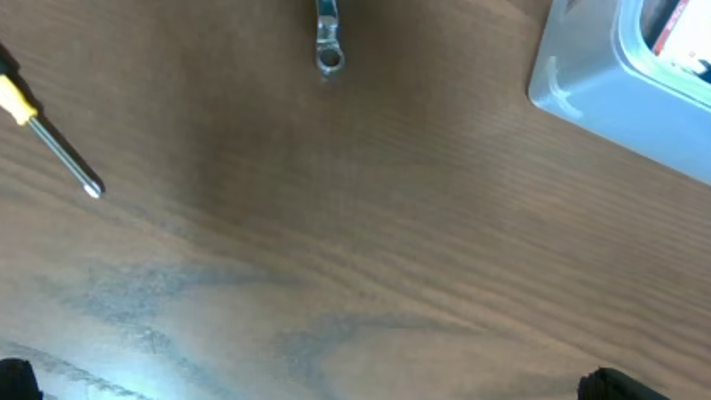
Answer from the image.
> Determine whether pixel <132, 342> or pixel <432, 143> is closer to the camera.
(a) pixel <132, 342> (b) pixel <432, 143>
(a) pixel <132, 342>
> is the camera less than 100 mm away from pixel <171, 7>
(a) Yes (b) No
(b) No
> please estimate depth for pixel <687, 142>
(a) 557 mm (b) 295 mm
(b) 295 mm
